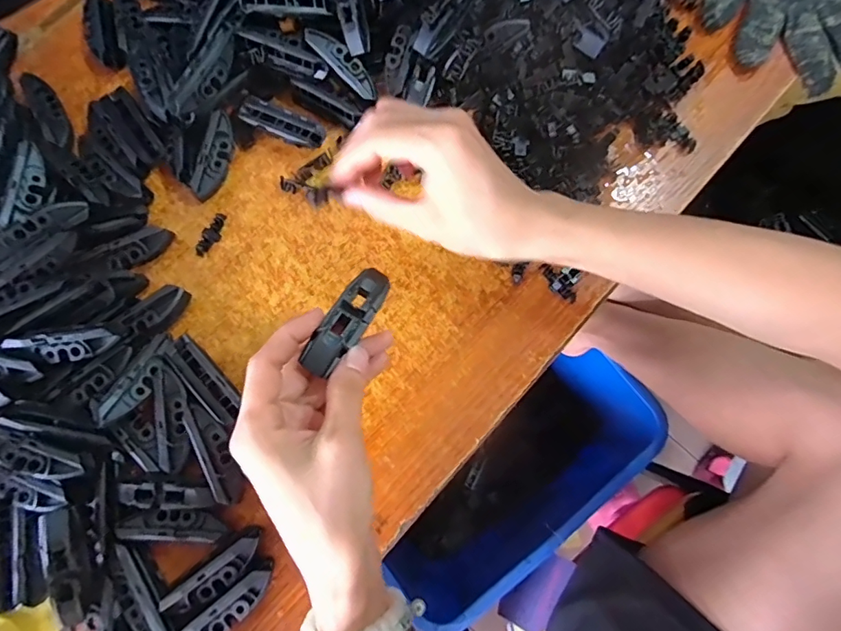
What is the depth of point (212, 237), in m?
0.368
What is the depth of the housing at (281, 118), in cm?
38.3
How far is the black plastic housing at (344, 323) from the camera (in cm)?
26.7
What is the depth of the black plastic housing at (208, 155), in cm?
37.9
